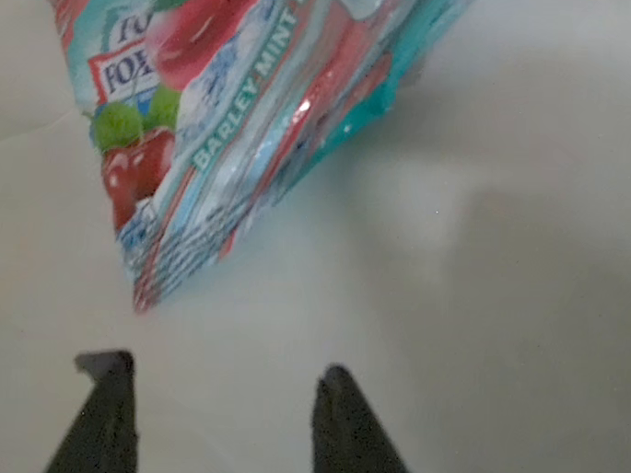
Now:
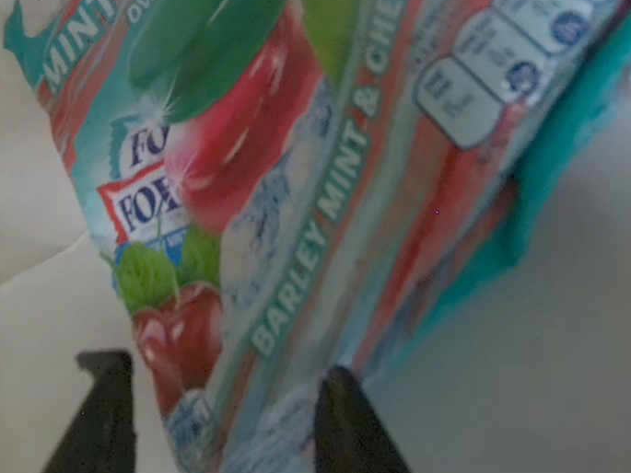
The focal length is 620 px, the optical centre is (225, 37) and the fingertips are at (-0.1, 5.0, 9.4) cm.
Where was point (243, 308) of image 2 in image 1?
[190, 141]
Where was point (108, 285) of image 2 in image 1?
[85, 136]
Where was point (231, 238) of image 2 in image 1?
[188, 95]
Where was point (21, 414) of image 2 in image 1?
out of view
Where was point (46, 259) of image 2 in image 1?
[26, 132]
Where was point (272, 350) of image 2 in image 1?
[207, 166]
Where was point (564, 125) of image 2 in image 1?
[424, 15]
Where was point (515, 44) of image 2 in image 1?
out of view
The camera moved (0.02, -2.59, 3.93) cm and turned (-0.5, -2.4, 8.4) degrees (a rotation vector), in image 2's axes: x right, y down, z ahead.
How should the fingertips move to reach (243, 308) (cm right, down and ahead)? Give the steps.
Match in image 1: (190, 141)
Lens distortion: small
Without the rotation = (190, 141) rotated by (0.5, 2.4, -8.4) degrees = (231, 137)
Disparity in y = 137 − 308 = -171 px
Pixels from centre = 137 − 37 = 100 px
Depth = (focal length × move down − pixels from centre × move ahead) ÷ disparity = (620 × (-2.59) − 100 × 3.93) ÷ (-171) = (-1605.8 − 393) ÷ (-171) = -1998.8 ÷ (-171) = 11.7 cm
Right of the camera ≈ 0.3 cm
Down from the camera ≈ 4.8 cm
From the fingertips = (right, down, depth) − fingertips = (0.3, 4.8, 11.7) − (-0.1, 5.0, 9.4) = (0.4, -0.2, 2.3) cm
If I closed now, would that point be between the fingertips? no
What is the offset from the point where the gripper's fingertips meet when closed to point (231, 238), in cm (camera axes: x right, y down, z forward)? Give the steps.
Match in image 1: (188, 95)
Lens distortion: small
Without the rotation = (188, 95) rotated by (0.5, 2.4, -8.4) degrees = (222, 92)
Disparity in y = 92 − 238 = -146 px
Pixels from centre = 92 − 37 = 55 px
Depth = (focal length × move down − pixels from centre × move ahead) ÷ disparity = (620 × (-2.59) − 55 × 3.93) ÷ (-146) = (-1605.8 − 216.15) ÷ (-146) = -1821.95 ÷ (-146) = 12.5 cm
Right of the camera ≈ 0.1 cm
Down from the camera ≈ 3.8 cm
From the fingertips = (right, down, depth) − fingertips = (0.1, 3.8, 12.5) − (-0.1, 5.0, 9.4) = (0.2, -1.2, 3.1) cm
If I closed now, would that point be between the fingertips? no
